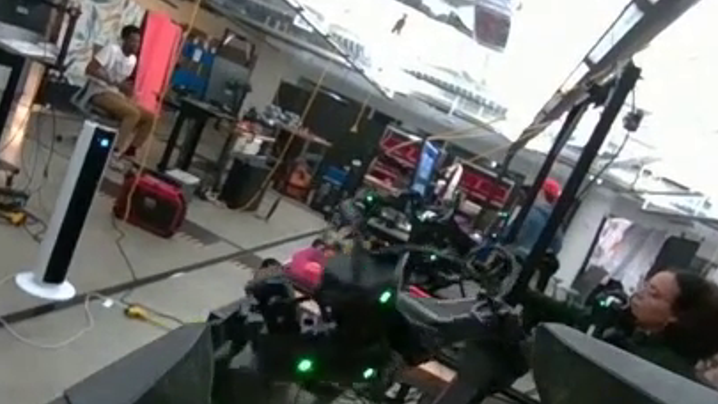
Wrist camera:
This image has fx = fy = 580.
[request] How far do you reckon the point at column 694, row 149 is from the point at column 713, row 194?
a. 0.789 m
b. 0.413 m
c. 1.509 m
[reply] b.
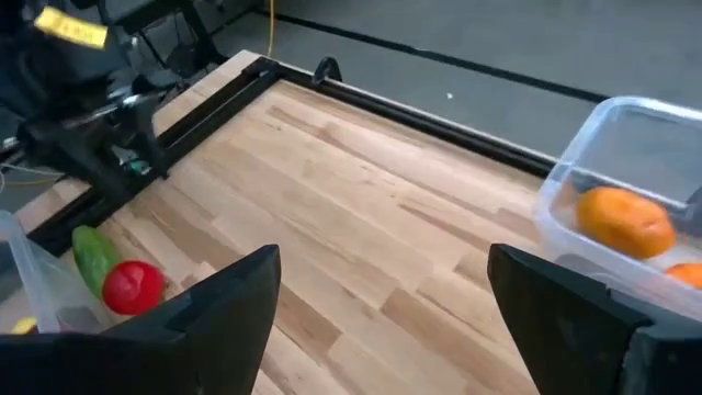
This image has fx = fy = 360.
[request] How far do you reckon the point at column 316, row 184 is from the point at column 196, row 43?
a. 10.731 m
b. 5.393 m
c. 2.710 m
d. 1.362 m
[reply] c.
